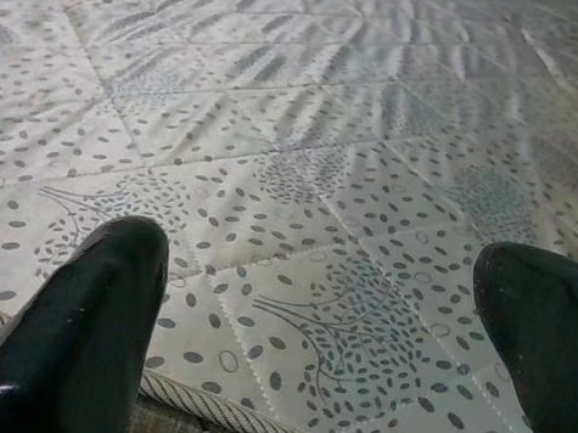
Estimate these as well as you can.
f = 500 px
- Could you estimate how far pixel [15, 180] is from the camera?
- 30.0 cm
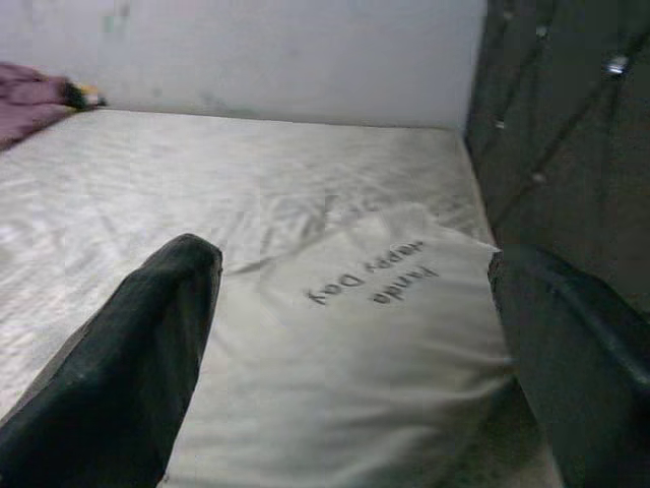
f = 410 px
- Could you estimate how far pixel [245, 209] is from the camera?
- 88.3 cm
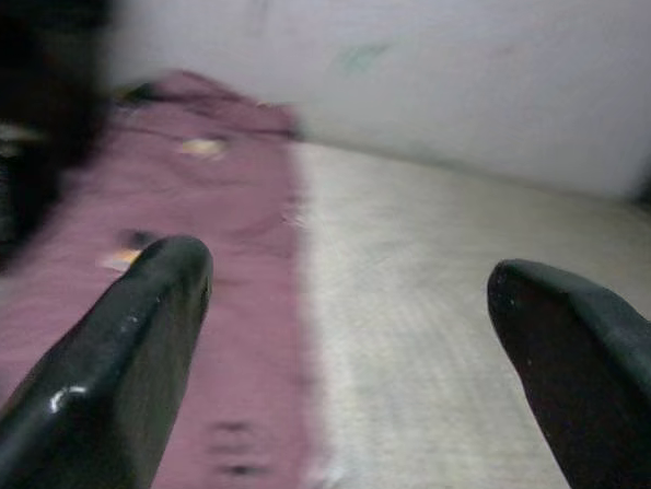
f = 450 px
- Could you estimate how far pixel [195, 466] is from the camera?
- 41.1 cm
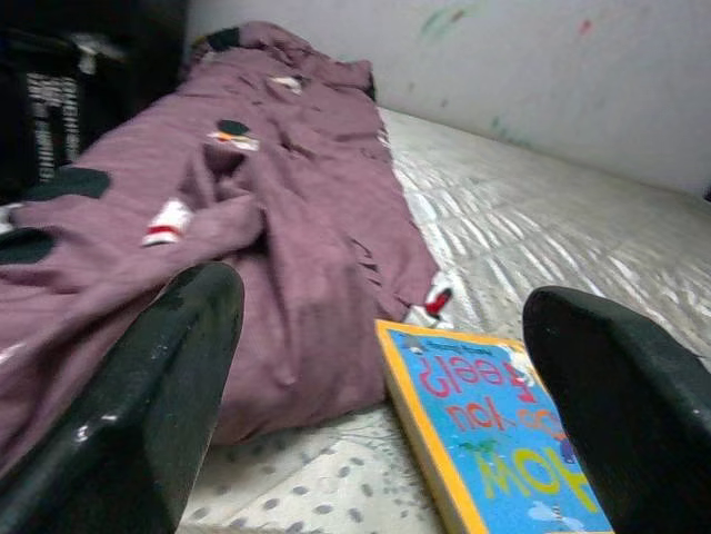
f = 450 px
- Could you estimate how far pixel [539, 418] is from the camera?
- 32.9 cm
